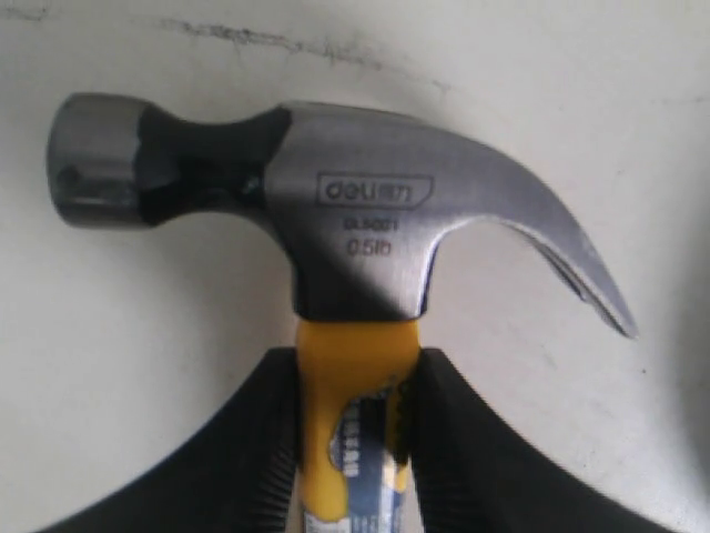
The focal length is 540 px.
[INFO] less depth (the spot at pixel column 304, row 138 vs the spot at pixel column 62, row 259): the spot at pixel column 304, row 138
[INFO] measured depth of the spot at pixel column 446, row 185: 8.9 centimeters
[INFO] which nearer the spot at pixel column 505, row 48 or the hammer @ column 355, row 221: the hammer @ column 355, row 221
[INFO] deeper of the spot at pixel column 221, row 490 and the spot at pixel column 125, row 252: the spot at pixel column 125, row 252
[INFO] the spot at pixel column 689, row 174 depth estimate: 12.7 centimeters
[INFO] point-to-point distance the hammer @ column 355, row 221–the spot at pixel column 446, row 185: 1.6 centimeters
